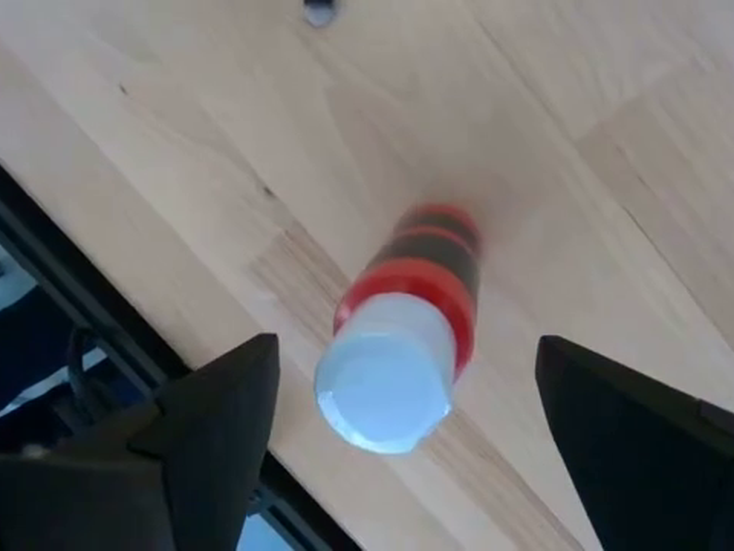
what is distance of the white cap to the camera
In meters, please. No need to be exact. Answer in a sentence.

The depth is 0.09 meters.

